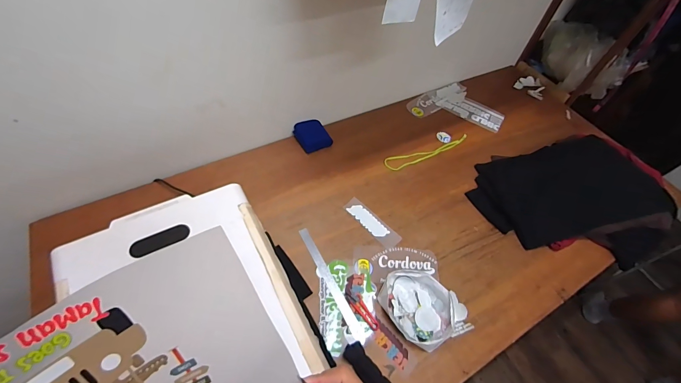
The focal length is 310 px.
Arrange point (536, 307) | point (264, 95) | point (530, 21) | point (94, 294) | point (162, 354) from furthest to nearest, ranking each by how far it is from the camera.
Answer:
point (530, 21) > point (264, 95) > point (536, 307) > point (162, 354) > point (94, 294)

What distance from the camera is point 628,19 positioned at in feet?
4.281

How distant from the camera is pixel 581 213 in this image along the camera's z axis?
3.369 feet

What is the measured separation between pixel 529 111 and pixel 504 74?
0.262 metres

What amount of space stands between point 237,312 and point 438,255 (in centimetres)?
78.5

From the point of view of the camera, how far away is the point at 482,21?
1260 millimetres

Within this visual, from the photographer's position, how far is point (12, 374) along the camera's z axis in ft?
0.581

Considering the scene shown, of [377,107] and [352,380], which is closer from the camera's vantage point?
[352,380]

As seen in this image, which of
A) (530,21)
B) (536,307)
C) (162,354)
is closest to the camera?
(162,354)

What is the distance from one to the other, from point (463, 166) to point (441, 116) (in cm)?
28.4

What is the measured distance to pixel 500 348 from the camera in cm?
79.2

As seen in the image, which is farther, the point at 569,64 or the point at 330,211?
the point at 569,64

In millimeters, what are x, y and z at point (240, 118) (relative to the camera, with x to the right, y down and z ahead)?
(-317, -234, 995)

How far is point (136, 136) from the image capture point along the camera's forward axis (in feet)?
2.779

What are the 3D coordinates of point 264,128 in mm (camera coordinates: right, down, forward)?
(-261, -219, 1077)

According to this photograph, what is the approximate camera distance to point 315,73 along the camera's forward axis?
105.8 cm

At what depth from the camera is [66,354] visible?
0.194 meters

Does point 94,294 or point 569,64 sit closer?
point 94,294

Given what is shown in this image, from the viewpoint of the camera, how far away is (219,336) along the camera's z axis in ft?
0.801

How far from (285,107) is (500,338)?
944 mm

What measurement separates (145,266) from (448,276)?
828 millimetres

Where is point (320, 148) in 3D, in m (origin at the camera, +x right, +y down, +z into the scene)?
(-0.074, -0.155, 1.131)

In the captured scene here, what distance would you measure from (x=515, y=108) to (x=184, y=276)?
5.034ft
